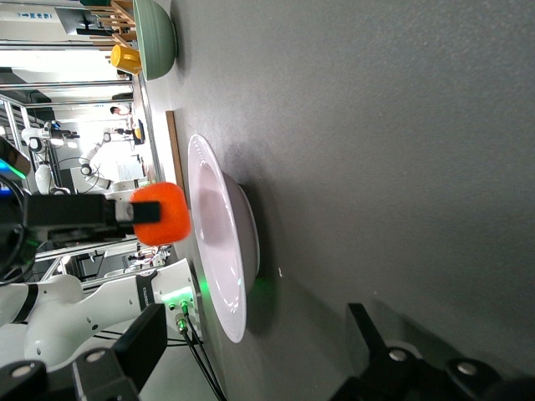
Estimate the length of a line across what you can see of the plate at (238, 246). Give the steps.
Real size ~ 15.9 cm
Edge pixels: (203, 137), (246, 317)
Apparent size = sqrt((246 - 203)**2 + (317 - 137)**2) = 185 px
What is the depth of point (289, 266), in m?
0.245
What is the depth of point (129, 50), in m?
0.946
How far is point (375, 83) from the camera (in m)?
0.133
